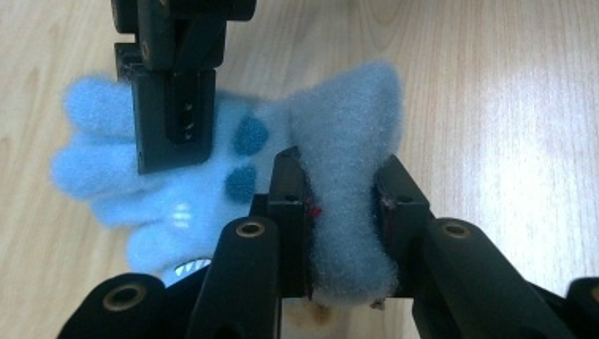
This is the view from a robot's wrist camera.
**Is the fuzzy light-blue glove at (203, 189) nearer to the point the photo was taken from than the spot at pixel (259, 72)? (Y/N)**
Y

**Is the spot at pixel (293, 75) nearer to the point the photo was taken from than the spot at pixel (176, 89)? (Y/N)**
N

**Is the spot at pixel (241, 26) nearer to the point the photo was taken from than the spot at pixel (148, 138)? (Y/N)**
N

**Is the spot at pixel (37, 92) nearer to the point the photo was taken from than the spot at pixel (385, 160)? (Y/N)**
N

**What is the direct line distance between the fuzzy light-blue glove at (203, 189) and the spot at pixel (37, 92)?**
183 millimetres

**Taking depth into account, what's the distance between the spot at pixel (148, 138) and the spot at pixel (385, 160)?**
75 millimetres

